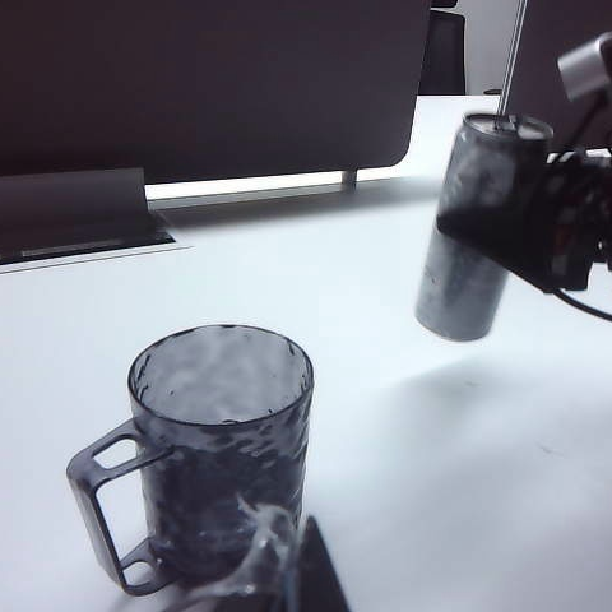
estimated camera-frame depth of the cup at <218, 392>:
29.1 centimeters
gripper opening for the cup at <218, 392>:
9.0 centimeters
